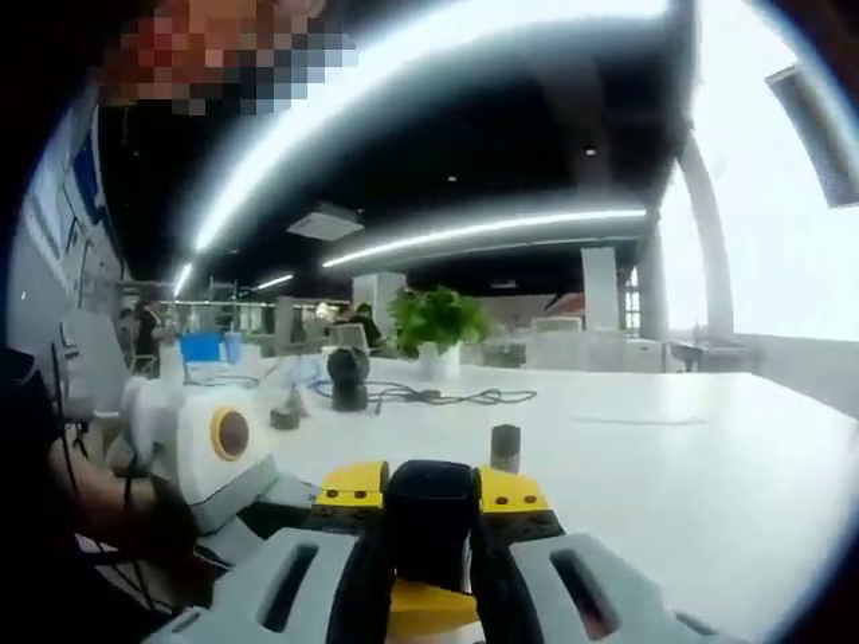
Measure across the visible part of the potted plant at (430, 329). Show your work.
Actual span ≈ 26.2 cm
Endpoints: (411, 355), (458, 293)
Apparent span = √((458 - 411)² + (355 - 293)²) = 78 px
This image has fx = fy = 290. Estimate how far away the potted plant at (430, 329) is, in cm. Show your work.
Depth = focal length × actual span / apparent span = 290 × 26.2 / 78 = 97.4 cm
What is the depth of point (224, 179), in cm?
216.8
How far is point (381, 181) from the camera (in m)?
2.94
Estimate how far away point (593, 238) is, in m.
4.35
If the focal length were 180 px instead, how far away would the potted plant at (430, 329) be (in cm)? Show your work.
Depth = focal length × actual span / apparent span = 180 × 26.2 / 78 = 60.5 cm
